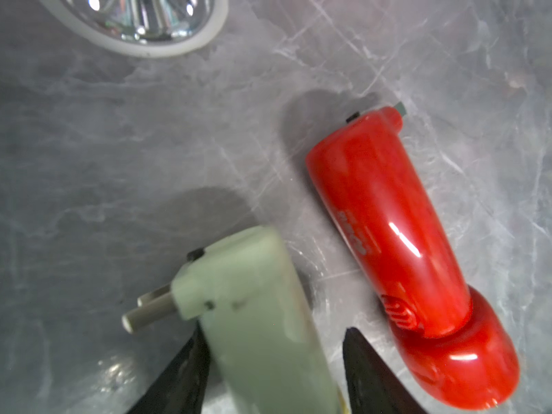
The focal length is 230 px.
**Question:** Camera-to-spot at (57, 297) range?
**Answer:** 8.0 cm

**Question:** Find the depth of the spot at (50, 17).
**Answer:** 7.6 cm

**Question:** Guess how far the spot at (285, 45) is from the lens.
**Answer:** 9.9 cm

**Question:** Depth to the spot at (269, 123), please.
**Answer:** 9.9 cm

